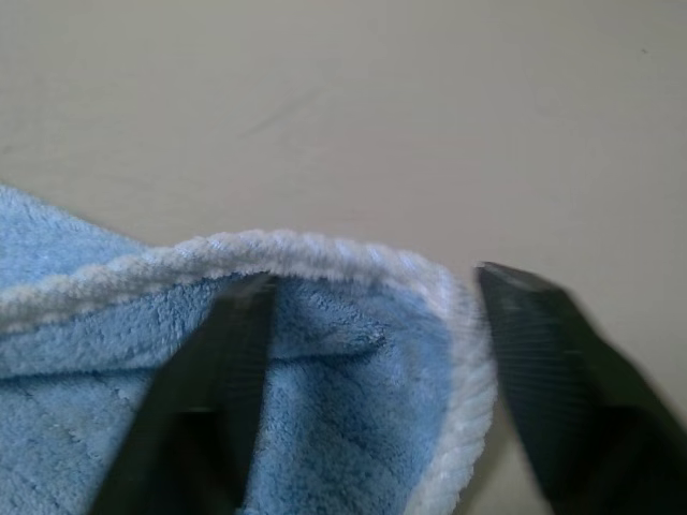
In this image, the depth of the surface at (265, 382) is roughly 8.1 cm.
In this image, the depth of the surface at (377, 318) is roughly 9.9 cm.
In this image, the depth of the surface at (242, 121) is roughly 17.1 cm.
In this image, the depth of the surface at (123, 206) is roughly 14.5 cm.
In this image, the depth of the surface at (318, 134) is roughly 17.1 cm.
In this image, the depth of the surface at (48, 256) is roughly 10.8 cm.
